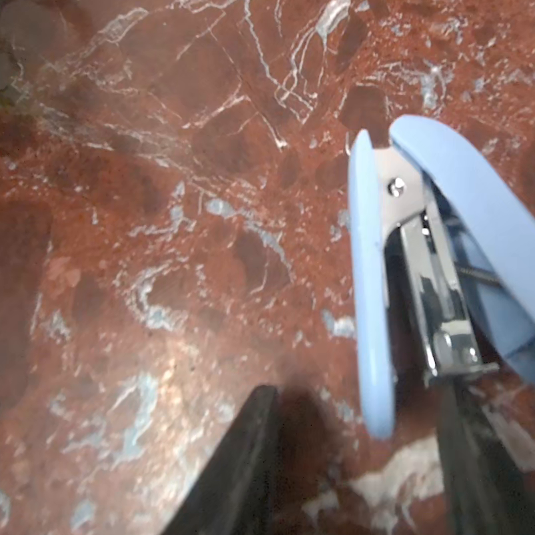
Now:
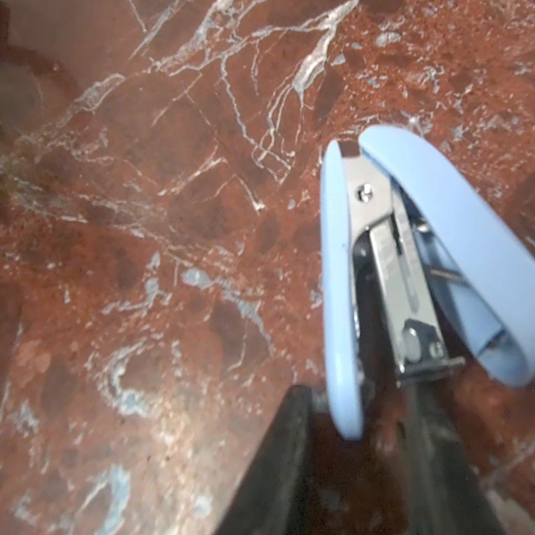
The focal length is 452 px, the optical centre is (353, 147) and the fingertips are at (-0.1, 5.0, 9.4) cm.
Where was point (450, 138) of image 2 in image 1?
[471, 89]
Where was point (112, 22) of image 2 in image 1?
out of view
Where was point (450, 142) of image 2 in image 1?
[471, 93]
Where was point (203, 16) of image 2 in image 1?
out of view
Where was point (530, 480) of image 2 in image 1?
[532, 405]
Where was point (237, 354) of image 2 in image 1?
[259, 279]
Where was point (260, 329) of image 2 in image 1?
[281, 258]
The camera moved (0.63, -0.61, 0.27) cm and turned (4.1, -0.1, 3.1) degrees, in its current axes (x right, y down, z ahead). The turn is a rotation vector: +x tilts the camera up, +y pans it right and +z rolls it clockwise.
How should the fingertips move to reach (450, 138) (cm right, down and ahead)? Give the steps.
Same point in image 1: (471, 89)
Lens distortion: small, but non-square pixels can throw off triangulation
Depth by eye ≈ 13.6 cm
Right of the camera = (x - centre x) · depth / focal length = (450 - 353) · 13.6 / 452 = 2.9 cm
Down from the camera = (y - centre y) · depth / focal length = (138 - 147) · 13.6 / 452 = -0.3 cm
Offset = (right, down, depth) - fingertips = (2.9, -0.3, 13.6) - (-0.1, 5.0, 9.4) = (3.0, -5.3, 4.2) cm
Is that point where the fingertips would close? no
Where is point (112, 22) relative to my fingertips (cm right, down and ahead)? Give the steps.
Same point in image 1: out of view, so can't triangulate
Depth by eye ≈ 17.2 cm
Right of the camera ≈ -9.2 cm
Down from the camera ≈ -4.5 cm
Offset = (right, down, depth) - fingertips = (-9.2, -4.5, 17.2) - (-0.1, 5.0, 9.4) = (-9.1, -9.5, 7.8) cm
Is that point where the fingertips would close? no
